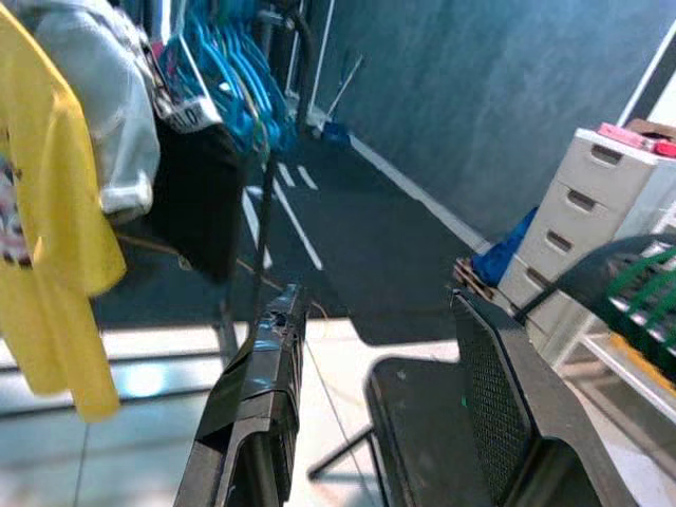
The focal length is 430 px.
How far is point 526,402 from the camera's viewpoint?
69mm

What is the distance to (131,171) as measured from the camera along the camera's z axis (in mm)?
444

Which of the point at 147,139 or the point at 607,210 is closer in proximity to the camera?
the point at 147,139

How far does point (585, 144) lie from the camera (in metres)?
1.243

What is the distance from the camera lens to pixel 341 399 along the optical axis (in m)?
1.109

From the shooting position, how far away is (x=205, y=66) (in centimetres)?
52.5

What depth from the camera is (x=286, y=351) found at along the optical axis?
80mm

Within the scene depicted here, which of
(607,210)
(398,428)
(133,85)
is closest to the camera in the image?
(133,85)

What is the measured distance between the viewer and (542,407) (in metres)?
0.068

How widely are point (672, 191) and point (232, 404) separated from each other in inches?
53.43

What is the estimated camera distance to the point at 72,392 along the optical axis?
0.672 m

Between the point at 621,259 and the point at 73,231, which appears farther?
the point at 621,259

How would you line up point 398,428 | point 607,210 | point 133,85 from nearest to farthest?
point 133,85 → point 398,428 → point 607,210

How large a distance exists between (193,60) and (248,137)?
125mm

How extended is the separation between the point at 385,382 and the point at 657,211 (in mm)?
940

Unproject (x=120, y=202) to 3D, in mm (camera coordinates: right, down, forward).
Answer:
(-230, -48, 444)

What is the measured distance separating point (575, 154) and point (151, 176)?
124.2cm

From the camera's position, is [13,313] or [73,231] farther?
[13,313]

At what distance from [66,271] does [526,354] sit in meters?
0.531

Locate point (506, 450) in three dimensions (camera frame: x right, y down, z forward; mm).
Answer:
(28, 35, 72)

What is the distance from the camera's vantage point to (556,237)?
134.0cm

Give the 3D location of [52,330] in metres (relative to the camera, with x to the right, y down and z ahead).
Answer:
(-0.421, 0.121, 0.615)
